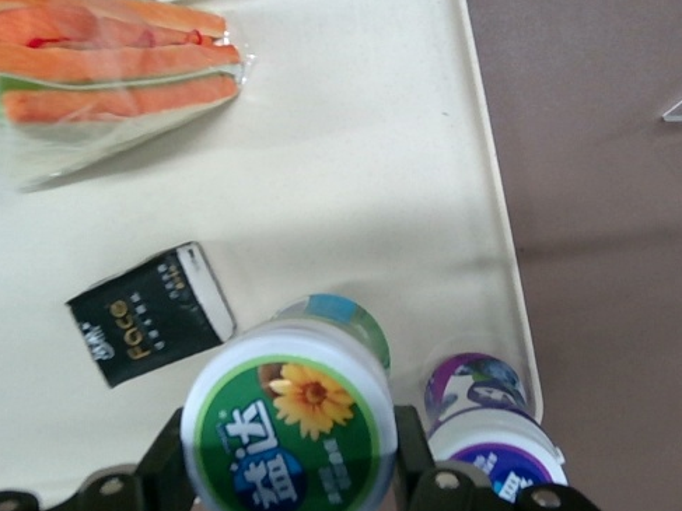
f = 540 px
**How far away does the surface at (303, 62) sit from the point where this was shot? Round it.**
0.26 m.

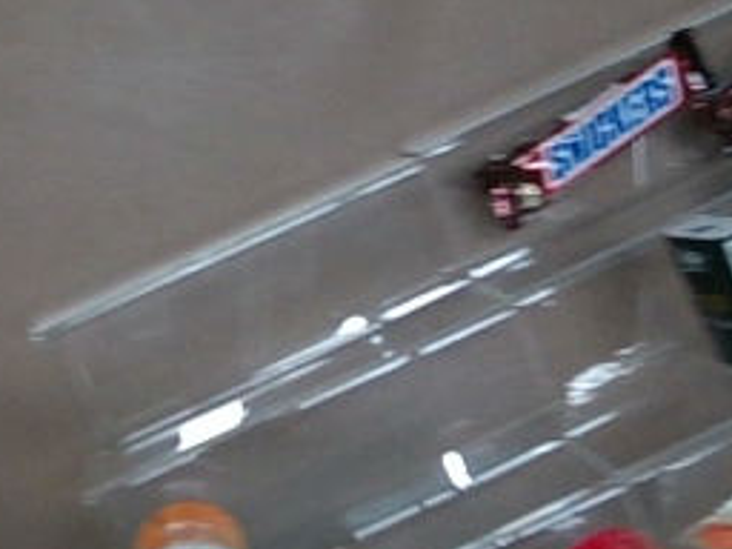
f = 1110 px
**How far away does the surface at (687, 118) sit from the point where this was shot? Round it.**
0.66 m.

